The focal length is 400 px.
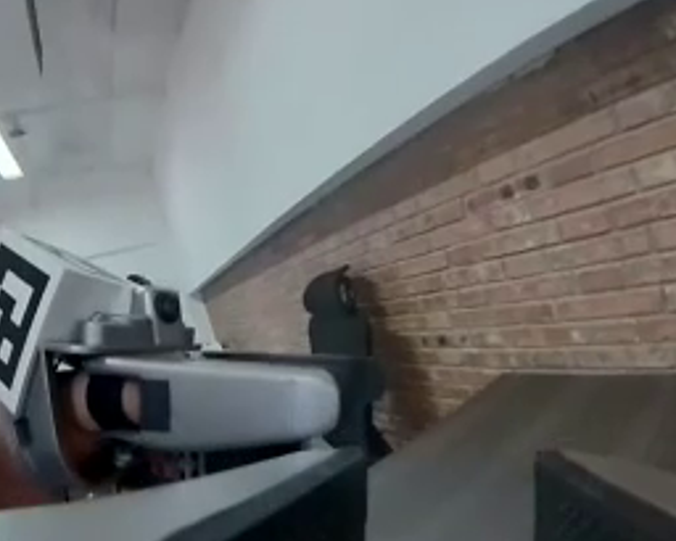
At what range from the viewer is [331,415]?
0.462 feet

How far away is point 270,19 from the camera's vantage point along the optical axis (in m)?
1.336

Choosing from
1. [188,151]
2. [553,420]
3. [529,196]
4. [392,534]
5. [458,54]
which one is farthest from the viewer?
[188,151]

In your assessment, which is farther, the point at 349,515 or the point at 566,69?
the point at 566,69

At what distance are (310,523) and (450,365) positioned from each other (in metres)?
1.146

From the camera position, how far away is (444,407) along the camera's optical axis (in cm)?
122.6

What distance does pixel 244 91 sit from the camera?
1682 millimetres

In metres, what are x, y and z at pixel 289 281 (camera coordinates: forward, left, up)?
(2.119, 0.256, -0.055)

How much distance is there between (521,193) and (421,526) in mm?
670

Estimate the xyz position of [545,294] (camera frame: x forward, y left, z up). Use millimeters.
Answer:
(793, -452, -56)

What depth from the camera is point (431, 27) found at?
721 mm

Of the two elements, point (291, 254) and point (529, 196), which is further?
point (291, 254)

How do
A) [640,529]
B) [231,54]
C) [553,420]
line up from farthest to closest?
[231,54], [553,420], [640,529]

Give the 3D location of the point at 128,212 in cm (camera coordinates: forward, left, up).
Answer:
(441.1, 235.9, 62.1)

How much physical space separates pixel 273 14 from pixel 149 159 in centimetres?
377.9

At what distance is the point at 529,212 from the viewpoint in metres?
0.781

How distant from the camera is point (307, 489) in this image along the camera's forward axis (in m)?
0.079

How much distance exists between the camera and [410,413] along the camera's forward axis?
1.426 meters

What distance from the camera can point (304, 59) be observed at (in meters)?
1.185

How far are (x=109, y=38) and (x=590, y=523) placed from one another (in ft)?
10.895

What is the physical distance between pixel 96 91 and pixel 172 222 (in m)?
1.498

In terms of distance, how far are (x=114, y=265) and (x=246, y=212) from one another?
3.088 meters

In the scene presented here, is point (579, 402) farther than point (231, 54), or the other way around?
point (231, 54)
